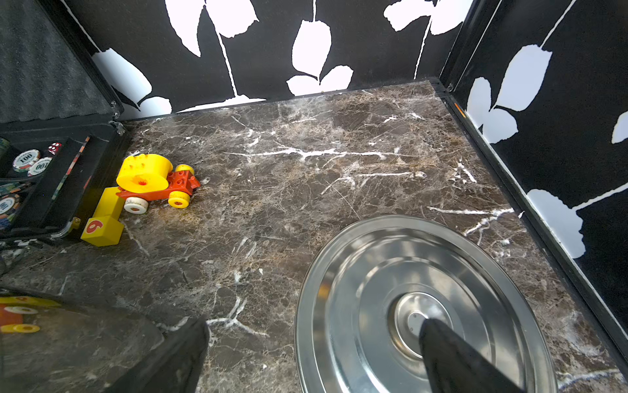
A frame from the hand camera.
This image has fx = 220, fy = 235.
I need to know which is nearer the camera, the point at (x=442, y=253) or the point at (x=192, y=200). -> The point at (x=442, y=253)
which is nearer, the point at (x=475, y=103) or the point at (x=195, y=27) -> The point at (x=195, y=27)
how far is it the point at (x=475, y=103) to the point at (x=49, y=140) -> Approx. 813 millimetres
Please estimate how far the point at (x=265, y=271) lies from the point at (x=195, y=27). -> Approx. 392 millimetres
Quick one: depth of the point at (x=49, y=140)? -> Approx. 387 millimetres
How much distance separates the camera from the point at (x=550, y=310)? -> Approx. 249 millimetres
What's the z-distance of the point at (x=265, y=271) from the camera? -> Approx. 285 millimetres
